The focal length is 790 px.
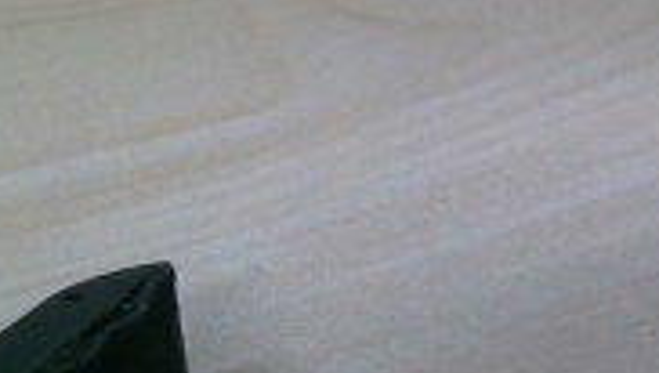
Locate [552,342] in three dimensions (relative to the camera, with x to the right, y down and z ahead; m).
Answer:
(0.029, 0.020, 0.097)

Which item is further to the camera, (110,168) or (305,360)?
(110,168)

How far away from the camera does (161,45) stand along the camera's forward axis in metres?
0.13

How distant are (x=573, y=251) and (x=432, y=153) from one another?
2.5 centimetres

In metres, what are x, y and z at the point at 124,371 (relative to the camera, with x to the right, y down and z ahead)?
(-0.019, 0.018, 0.078)

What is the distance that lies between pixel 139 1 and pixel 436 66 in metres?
0.05

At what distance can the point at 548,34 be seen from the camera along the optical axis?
12.2 centimetres

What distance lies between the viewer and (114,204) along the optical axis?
12.0 cm

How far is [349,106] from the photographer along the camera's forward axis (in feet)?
0.40

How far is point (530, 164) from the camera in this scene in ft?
0.36

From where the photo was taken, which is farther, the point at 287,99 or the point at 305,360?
the point at 287,99

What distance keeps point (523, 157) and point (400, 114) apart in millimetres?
20

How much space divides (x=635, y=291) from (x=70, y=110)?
0.290ft

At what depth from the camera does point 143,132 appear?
12.6 centimetres

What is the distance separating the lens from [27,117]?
13.1cm

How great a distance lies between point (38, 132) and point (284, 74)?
3.7 centimetres

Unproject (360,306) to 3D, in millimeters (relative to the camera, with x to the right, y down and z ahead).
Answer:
(4, 16, 105)

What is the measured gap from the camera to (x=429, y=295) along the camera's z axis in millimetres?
104

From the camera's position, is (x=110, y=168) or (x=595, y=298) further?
(x=110, y=168)

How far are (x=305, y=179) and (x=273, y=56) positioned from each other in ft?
0.08

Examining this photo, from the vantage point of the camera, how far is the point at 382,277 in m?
0.11
